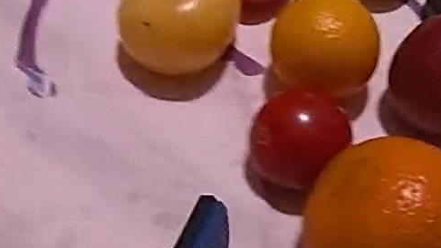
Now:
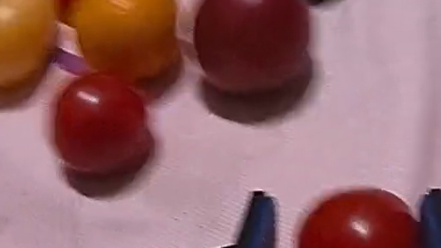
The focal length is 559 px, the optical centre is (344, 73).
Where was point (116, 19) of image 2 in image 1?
[326, 41]
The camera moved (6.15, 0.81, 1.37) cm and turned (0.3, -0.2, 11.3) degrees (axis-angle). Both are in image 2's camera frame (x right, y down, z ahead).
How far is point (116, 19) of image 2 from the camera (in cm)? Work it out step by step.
Match in image 1: (326, 41)
Lens distortion: too large to triangulate
Depth by eye ≈ 15.4 cm
